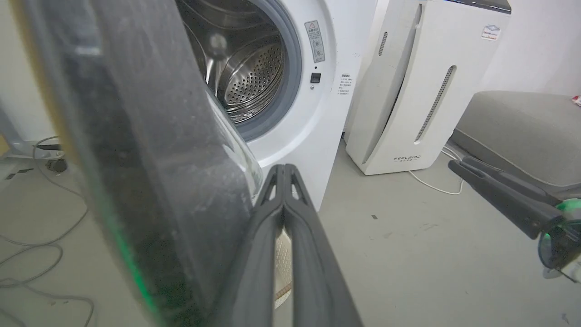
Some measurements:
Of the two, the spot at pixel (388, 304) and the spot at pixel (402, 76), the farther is the spot at pixel (402, 76).
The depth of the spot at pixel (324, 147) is 0.605 m.
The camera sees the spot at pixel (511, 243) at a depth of 0.782 m.
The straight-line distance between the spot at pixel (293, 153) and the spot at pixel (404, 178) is 0.699 m.
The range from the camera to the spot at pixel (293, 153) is 0.590 m.
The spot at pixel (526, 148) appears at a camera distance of 0.982 m.
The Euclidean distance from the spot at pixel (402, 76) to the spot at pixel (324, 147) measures 0.423 m.
